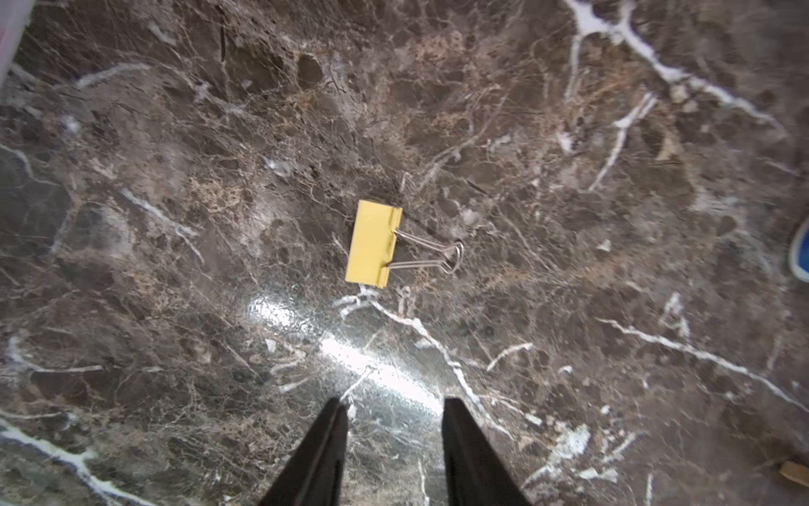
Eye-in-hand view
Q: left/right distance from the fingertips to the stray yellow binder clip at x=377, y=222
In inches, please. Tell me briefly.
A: 0.4 inches to the left, approximately.
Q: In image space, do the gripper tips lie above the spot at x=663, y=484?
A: Yes.
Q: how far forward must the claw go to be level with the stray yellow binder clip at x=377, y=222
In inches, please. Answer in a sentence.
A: That'd be 4.1 inches.
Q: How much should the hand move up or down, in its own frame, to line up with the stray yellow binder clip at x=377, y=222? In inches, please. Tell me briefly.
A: Estimate: 0.9 inches up.
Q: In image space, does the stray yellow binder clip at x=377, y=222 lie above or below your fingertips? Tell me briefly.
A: The stray yellow binder clip at x=377, y=222 appears above the fingertips in the picture.
